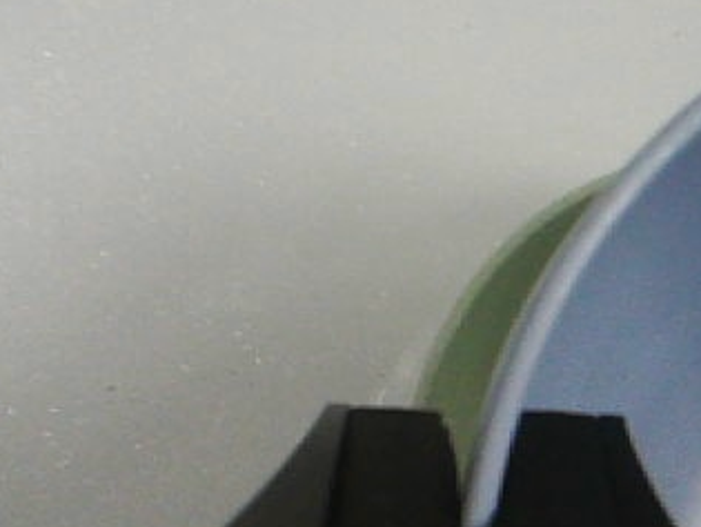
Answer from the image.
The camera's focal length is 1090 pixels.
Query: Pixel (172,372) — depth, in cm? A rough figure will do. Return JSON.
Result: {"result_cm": 26}
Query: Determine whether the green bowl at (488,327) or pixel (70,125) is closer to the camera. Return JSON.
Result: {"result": "green bowl at (488,327)"}
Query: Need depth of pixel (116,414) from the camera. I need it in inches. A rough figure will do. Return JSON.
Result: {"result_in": 10}
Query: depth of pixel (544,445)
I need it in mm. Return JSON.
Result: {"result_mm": 107}
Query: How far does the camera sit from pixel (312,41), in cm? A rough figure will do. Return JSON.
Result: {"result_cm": 27}
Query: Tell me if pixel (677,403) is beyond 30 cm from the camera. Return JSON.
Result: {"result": false}
